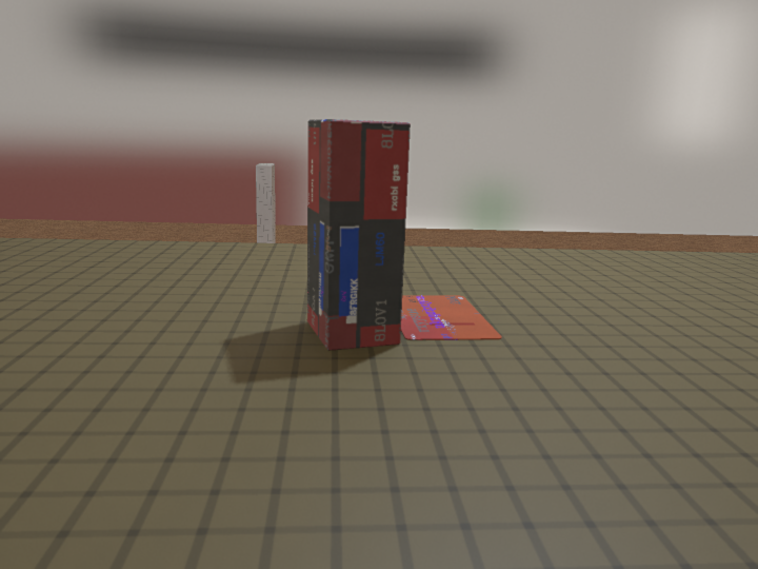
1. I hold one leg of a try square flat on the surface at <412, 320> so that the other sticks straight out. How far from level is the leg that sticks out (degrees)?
about 90 degrees
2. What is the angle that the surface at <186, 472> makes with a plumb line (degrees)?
about 90 degrees
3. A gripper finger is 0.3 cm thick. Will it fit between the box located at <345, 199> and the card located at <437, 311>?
yes
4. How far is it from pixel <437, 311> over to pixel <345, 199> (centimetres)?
about 11.7 cm
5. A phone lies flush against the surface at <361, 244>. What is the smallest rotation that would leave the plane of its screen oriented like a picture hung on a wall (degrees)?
about 0 degrees
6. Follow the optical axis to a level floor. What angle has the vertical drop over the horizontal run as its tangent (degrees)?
about 15 degrees
